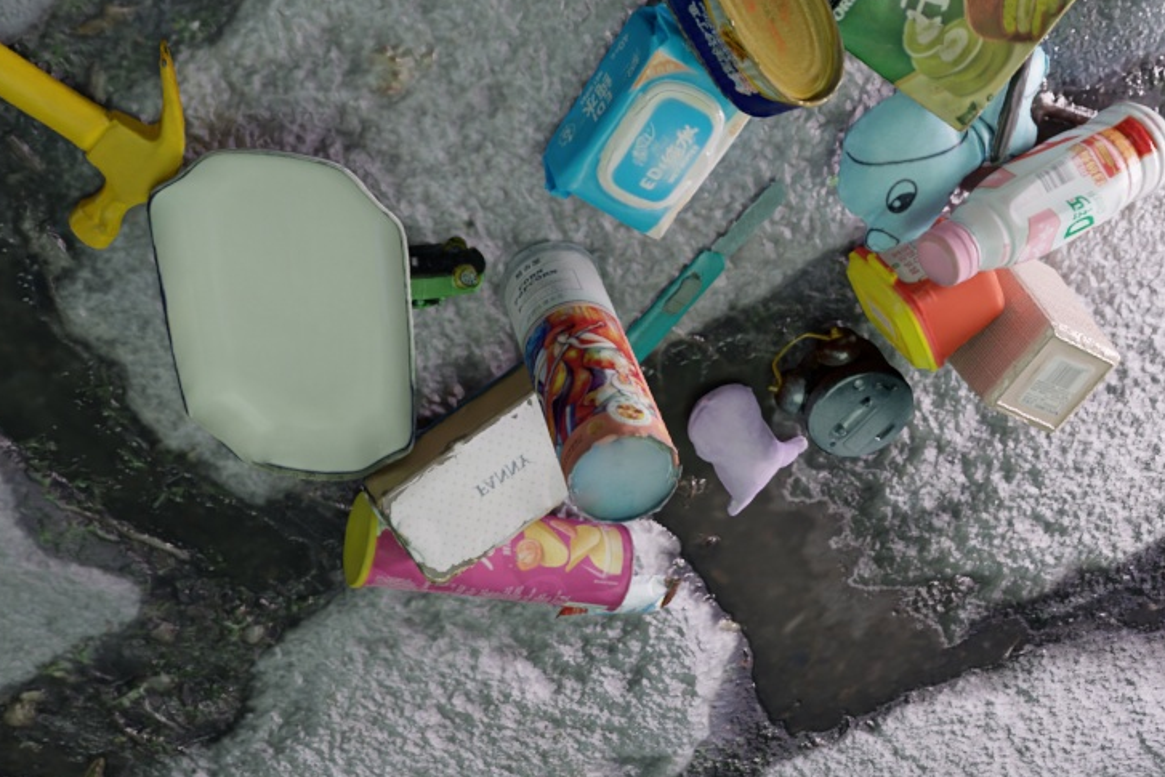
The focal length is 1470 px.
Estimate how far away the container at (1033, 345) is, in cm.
107.1
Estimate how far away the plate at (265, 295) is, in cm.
93.6
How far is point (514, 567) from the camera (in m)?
1.071
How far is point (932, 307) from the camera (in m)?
0.998
